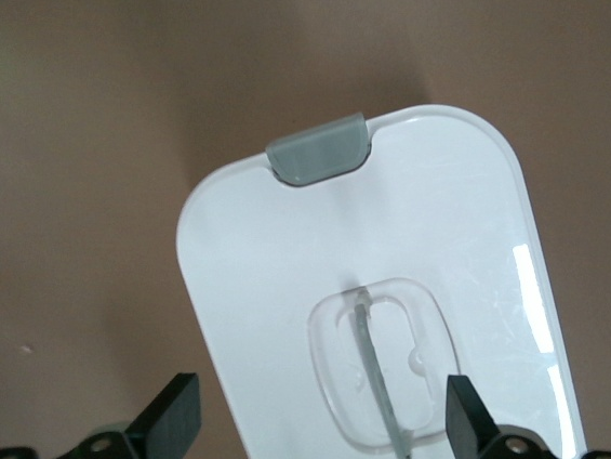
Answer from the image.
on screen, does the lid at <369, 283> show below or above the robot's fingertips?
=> above
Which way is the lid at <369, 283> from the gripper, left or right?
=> right
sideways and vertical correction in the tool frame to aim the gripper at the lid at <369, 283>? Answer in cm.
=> 2.3 right, 2.3 up
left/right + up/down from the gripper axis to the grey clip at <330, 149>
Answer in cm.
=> 0.2 left, 10.9 up
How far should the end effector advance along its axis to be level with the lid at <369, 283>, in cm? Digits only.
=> 11.7
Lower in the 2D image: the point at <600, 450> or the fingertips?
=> the point at <600, 450>
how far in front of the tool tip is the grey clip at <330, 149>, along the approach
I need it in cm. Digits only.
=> 10.8
